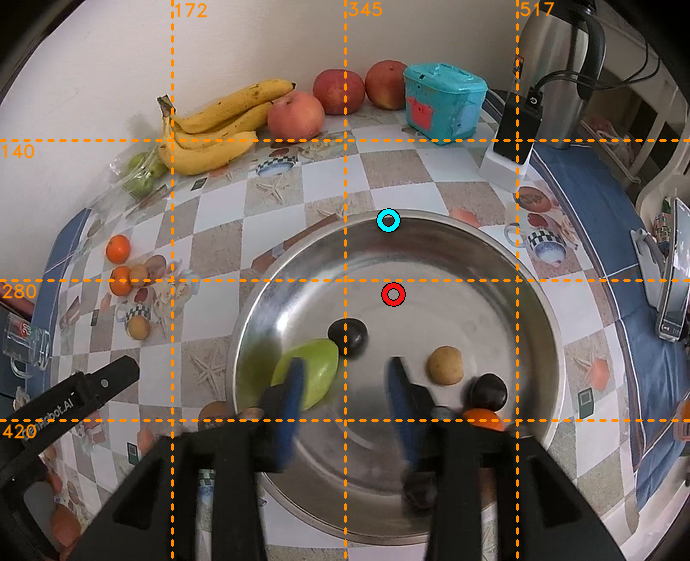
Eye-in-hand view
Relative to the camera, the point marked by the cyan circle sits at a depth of 7.5 inches.
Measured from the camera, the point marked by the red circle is 7.9 inches away.
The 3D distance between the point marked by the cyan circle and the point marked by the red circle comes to 2.2 inches.
